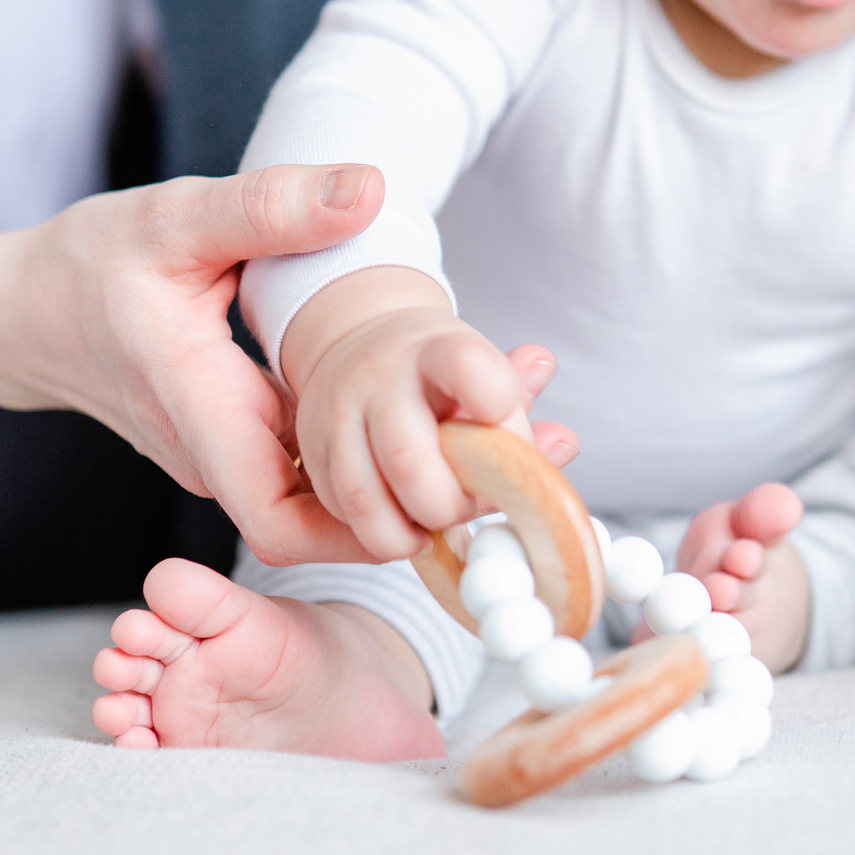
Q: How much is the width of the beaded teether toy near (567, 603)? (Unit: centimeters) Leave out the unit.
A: 7.3
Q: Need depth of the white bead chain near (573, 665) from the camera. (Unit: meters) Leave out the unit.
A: 0.338
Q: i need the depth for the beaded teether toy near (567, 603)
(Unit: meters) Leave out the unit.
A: 0.355
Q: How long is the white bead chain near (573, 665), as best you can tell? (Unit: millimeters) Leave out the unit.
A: 87
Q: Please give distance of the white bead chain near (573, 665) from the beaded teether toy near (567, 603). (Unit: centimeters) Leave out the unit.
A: 2.2
